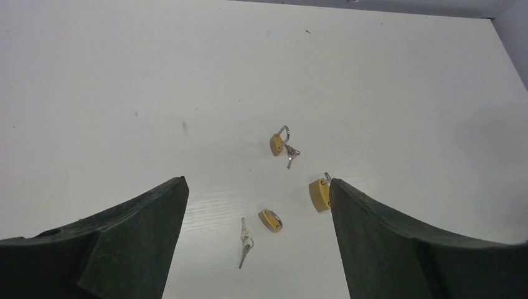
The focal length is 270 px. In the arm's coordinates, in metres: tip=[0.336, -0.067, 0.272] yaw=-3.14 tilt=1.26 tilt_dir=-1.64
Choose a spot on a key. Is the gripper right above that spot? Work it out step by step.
Key: at (290, 154)
Spot straight below the gripper: (222, 227)
Offset right in the picture ≈ 0.104 m
Offset up in the picture ≈ 0.122 m
Picture right, in the arm's axes = (cos(yaw), sin(yaw)) = (cos(-3.14), sin(-3.14)) = (-1.000, -0.002)
Picture up, in the arm's axes = (-sin(yaw), cos(yaw)) = (0.002, -1.000)
Move = offset right × picture right + offset up × picture up = 0.104 × (-1.000, -0.002) + 0.122 × (0.002, -1.000) = (-0.104, -0.122) m
Target = tip + move = (0.336, -0.067) + (-0.104, -0.122) = (0.232, -0.189) m
Distance to move = √((-0.104)² + (-0.122)²) = 0.160 m
Lined up (within 0.02 m)? 0.160 ≥ 0.02, so no
